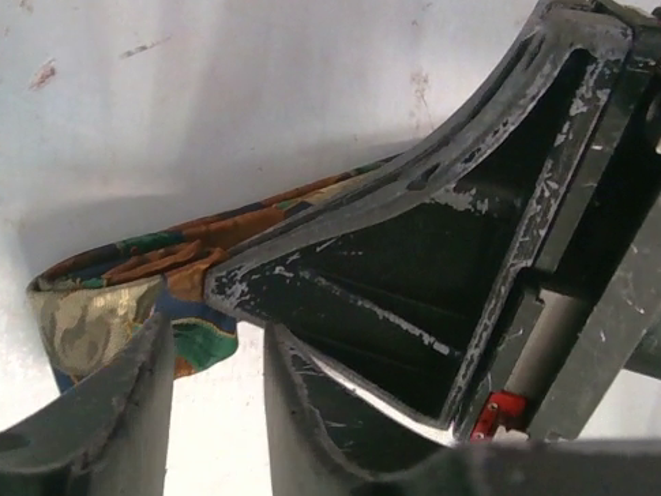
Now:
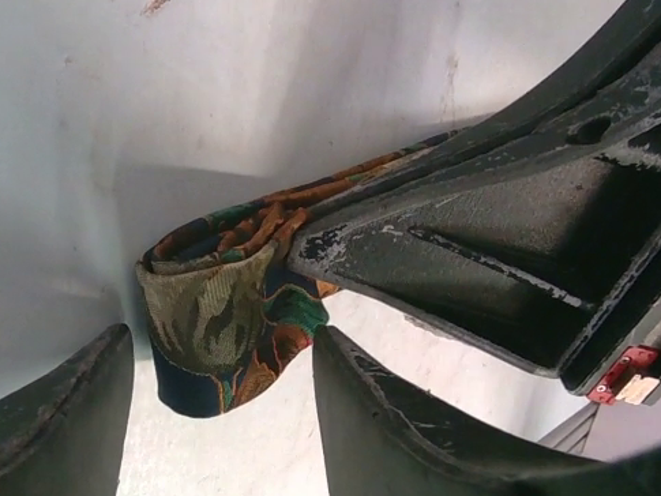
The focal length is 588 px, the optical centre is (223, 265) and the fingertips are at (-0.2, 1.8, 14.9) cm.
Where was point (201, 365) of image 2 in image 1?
[65, 366]
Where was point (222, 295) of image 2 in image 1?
[73, 313]
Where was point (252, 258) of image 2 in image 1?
[114, 287]
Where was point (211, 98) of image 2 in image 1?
[110, 144]
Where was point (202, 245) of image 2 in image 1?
[97, 268]
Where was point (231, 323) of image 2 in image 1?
[83, 337]
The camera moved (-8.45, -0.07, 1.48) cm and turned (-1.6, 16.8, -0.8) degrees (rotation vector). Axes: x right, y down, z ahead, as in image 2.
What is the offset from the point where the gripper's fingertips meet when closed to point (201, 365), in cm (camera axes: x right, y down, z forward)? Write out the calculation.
In image 1: (65, 366)
Lens distortion: small
Without the rotation = (65, 366) rotated by (1.6, -16.8, 0.8) degrees = (-142, 358)
Shift in x = -142 - 201 = -343 px
Pixels from centre = -142 - 223 = -365 px
Depth = (focal length × move right - pixels from centre × move ahead) / shift = (588 × (-8.45) - (-365) × 1.48) / (-343) = (-4968.6 - (-540.2)) / (-343) = -4428.4 / (-343) = 12.9 cm
Right of the camera = (x - centre x) × depth / focal length = (201 - 223) × 12.9 / 588 = -0.5 cm
Down from the camera = (y - centre y) × depth / focal length = (365 - 265) × 12.9 / 588 = 2.2 cm
From the fingertips = (right, down, depth) - fingertips = (-0.5, 2.2, 12.9) - (-0.2, 1.8, 14.9) = (-0.3, 0.4, -2.0) cm
Between the fingers? maybe
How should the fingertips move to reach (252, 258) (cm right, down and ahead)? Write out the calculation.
In image 1: (114, 287)
Lens distortion: small
Without the rotation = (114, 287) rotated by (1.6, -16.8, 0.8) degrees = (-81, 269)
Shift in x = -81 - 252 = -333 px
Pixels from centre = -81 - 223 = -304 px
Depth = (focal length × move right - pixels from centre × move ahead) / shift = (588 × (-8.45) - (-304) × 1.48) / (-333) = (-4968.6 - (-449.92)) / (-333) = -4518.68 / (-333) = 13.6 cm
Right of the camera = (x - centre x) × depth / focal length = (252 - 223) × 13.6 / 588 = 0.7 cm
Down from the camera = (y - centre y) × depth / focal length = (258 - 265) × 13.6 / 588 = -0.2 cm
From the fingertips = (right, down, depth) - fingertips = (0.7, -0.2, 13.6) - (-0.2, 1.8, 14.9) = (0.9, -2.0, -1.3) cm
Between the fingers? no
